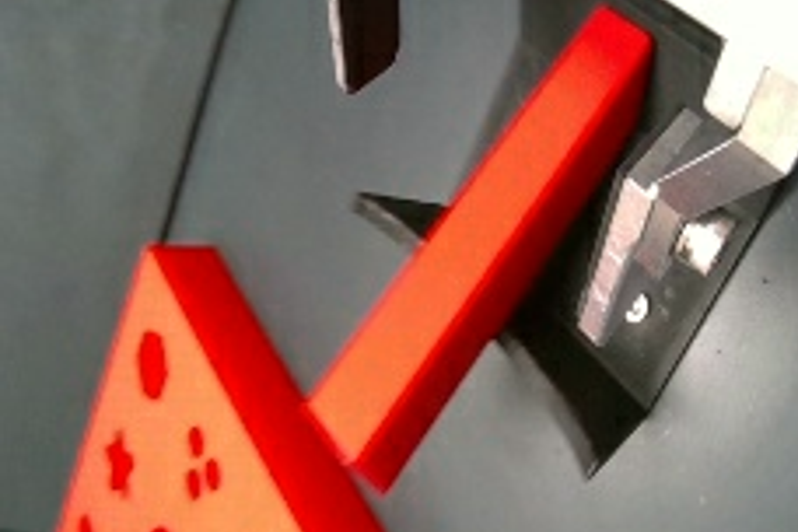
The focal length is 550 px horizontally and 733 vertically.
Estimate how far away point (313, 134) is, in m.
0.338
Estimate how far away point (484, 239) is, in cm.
17.7
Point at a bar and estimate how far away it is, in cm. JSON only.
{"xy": [474, 253], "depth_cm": 17.6}
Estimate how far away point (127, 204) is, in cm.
40.9
